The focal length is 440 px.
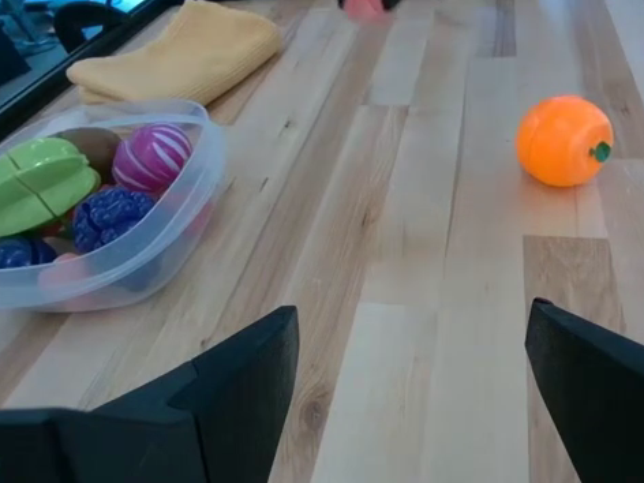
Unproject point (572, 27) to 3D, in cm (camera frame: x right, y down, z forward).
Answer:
(25.3, -21.6, 42.1)

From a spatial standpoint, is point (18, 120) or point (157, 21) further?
point (157, 21)

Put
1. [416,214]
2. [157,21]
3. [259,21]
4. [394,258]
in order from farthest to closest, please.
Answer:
[157,21] → [259,21] → [416,214] → [394,258]

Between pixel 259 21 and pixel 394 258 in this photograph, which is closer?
pixel 394 258

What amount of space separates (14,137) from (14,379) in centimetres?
31.4

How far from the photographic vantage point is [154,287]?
28.0 cm

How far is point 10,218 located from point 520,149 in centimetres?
31.4

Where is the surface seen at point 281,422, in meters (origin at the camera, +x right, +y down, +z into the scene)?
(-0.008, 0.038, 0.095)

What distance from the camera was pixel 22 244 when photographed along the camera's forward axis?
0.925 ft

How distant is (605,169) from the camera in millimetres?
277

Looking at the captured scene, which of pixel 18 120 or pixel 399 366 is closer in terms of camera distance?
pixel 399 366

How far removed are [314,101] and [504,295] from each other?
266 mm

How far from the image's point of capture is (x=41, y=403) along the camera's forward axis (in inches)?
9.81

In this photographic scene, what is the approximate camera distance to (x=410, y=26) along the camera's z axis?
49.3 centimetres

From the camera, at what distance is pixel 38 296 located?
0.249 meters

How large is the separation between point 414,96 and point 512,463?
1.013 ft

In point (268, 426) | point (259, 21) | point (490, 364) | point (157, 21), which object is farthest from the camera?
point (157, 21)

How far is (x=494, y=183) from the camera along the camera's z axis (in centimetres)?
29.1

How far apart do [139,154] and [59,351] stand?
0.428 feet

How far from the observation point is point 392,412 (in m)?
0.203

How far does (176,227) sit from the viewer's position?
0.259m

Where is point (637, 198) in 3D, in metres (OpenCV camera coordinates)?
(0.197, -0.027, 0.255)
